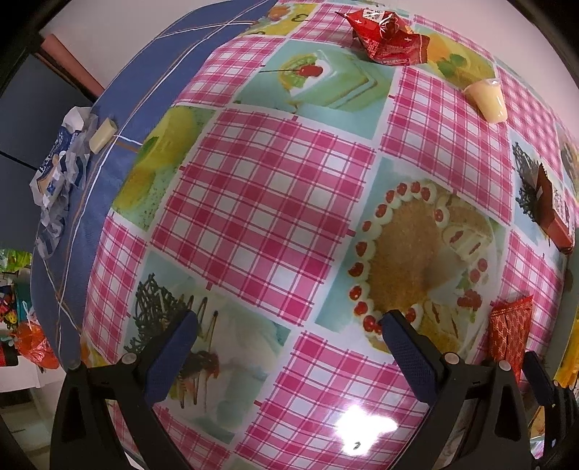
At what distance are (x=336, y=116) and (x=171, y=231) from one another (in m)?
0.14

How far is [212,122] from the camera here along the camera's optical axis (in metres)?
0.15

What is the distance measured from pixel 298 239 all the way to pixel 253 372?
87 mm

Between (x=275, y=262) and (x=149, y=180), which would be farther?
(x=149, y=180)

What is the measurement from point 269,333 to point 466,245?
13.9 cm

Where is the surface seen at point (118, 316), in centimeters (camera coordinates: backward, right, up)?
(-13.8, -14.3, -5.8)

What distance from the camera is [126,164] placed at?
16.0cm

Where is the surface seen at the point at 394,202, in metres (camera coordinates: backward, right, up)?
(-0.122, 0.065, 0.028)

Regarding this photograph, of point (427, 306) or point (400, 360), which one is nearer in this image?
point (400, 360)

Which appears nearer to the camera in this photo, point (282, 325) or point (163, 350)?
point (163, 350)

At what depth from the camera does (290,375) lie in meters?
0.12

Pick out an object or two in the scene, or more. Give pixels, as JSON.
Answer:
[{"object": "blue-white wrapper", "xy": [58, 169]}]

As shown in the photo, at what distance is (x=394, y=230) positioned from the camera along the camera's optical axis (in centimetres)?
12.0

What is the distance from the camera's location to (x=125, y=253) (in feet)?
0.47

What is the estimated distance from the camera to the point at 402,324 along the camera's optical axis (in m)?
0.09

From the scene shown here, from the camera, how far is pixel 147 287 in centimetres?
13.8

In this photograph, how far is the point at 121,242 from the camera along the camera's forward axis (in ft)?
0.48

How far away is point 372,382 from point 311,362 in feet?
0.14
